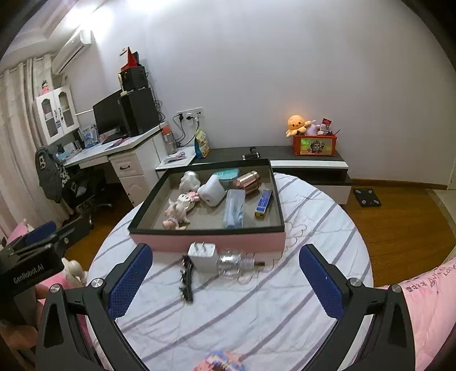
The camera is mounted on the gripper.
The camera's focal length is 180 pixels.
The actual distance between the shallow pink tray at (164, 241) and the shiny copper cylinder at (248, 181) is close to 22 centimetres.
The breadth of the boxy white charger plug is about 4 centimetres.
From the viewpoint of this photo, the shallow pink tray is 29 centimetres away.
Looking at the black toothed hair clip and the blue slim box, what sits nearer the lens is the black toothed hair clip.
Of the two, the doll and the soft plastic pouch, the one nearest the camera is the soft plastic pouch.
